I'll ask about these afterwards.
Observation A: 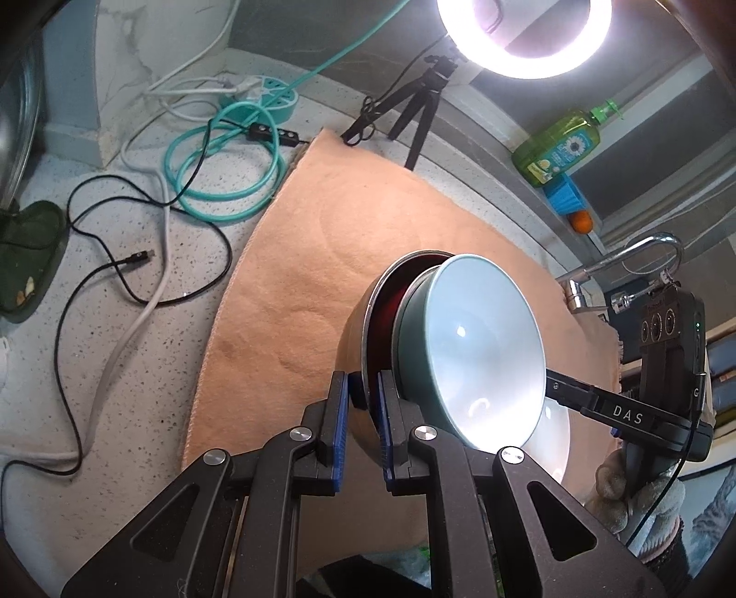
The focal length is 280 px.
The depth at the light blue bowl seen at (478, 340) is 6.0in.
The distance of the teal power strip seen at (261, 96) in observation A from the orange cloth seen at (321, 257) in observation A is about 10.8in.
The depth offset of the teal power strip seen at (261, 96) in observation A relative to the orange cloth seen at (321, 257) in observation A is 2.0in.
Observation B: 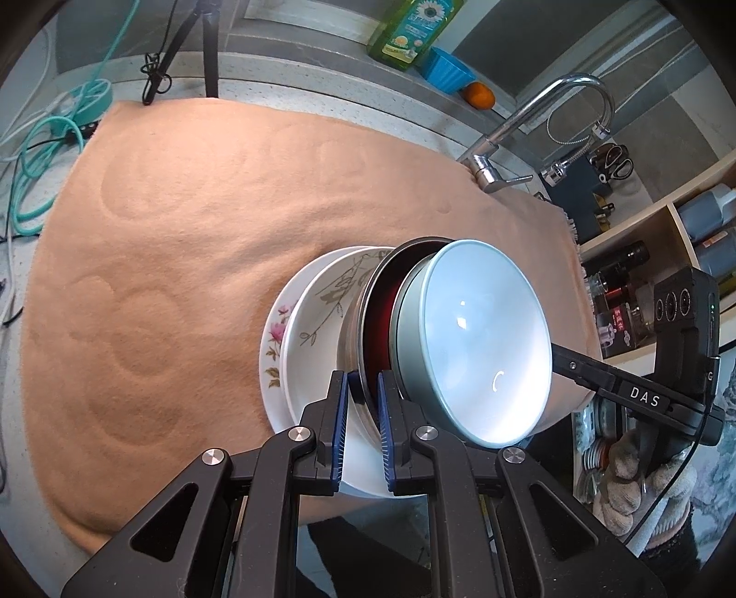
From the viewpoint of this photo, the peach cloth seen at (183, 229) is 7.4in away.
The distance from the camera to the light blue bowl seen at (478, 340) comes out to 6.0in.
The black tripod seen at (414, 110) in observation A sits 13.3in from the camera.
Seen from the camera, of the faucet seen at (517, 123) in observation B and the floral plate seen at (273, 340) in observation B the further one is the faucet.
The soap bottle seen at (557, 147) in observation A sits 15.0in from the camera.
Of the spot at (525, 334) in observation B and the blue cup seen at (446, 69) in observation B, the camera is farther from the blue cup seen at (446, 69) in observation B.
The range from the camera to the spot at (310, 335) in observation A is 8.6in.
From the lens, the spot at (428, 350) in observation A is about 4.2in away.
